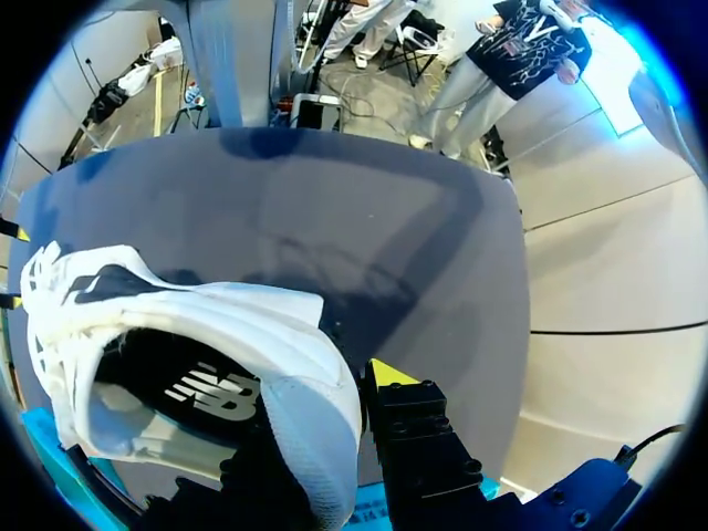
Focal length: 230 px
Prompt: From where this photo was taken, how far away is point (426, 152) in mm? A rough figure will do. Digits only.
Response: 420

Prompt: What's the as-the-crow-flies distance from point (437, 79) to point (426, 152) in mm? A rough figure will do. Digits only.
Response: 2254

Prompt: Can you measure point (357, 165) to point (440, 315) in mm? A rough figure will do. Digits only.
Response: 291

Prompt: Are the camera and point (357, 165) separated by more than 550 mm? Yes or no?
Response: no

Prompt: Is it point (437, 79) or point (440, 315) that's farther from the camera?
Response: point (437, 79)

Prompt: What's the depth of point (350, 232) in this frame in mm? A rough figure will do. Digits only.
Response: 347

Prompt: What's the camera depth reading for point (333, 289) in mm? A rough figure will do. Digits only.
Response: 329

